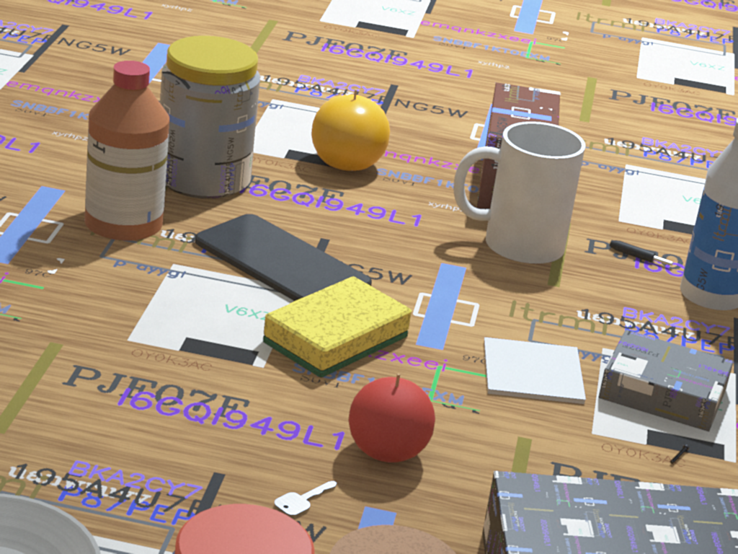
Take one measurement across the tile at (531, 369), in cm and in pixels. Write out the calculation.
Real size ~ 7.5 cm
Opposite edges: (486, 365), (581, 375)
Size in pixels = sqrt((581 - 486)**2 + (375 - 365)**2) = 96 px
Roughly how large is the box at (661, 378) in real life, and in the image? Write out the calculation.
Real size ~ 9.0 cm
Opposite edges: (608, 362), (723, 397)
Size in pixels = sqrt((723 - 608)**2 + (397 - 362)**2) = 120 px
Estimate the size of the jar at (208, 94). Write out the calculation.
Real size ~ 14.5 cm
Opposite edges: (202, 197), (213, 36)
Size in pixels = sqrt((213 - 202)**2 + (197 - 36)**2) = 161 px
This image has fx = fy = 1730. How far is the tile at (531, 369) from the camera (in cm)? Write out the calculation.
Distance from the camera = focal length * real size / size in pixels = 1730 * 7.5 / 96 = 135.2 cm
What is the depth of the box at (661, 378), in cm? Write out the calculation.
Distance from the camera = focal length * real size / size in pixels = 1730 * 9.0 / 120 = 129.8 cm
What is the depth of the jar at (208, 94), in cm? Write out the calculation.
Distance from the camera = focal length * real size / size in pixels = 1730 * 14.5 / 161 = 155.8 cm
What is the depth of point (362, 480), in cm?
121.7
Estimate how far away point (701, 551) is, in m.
1.102
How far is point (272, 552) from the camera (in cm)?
97.3
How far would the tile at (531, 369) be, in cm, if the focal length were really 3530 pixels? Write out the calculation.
Distance from the camera = focal length * real size / size in pixels = 3530 * 7.5 / 96 = 275.8 cm
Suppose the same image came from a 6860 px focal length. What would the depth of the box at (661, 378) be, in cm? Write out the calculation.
Distance from the camera = focal length * real size / size in pixels = 6860 * 9.0 / 120 = 514.5 cm
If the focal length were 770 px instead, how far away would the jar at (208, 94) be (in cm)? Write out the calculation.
Distance from the camera = focal length * real size / size in pixels = 770 * 14.5 / 161 = 69.3 cm
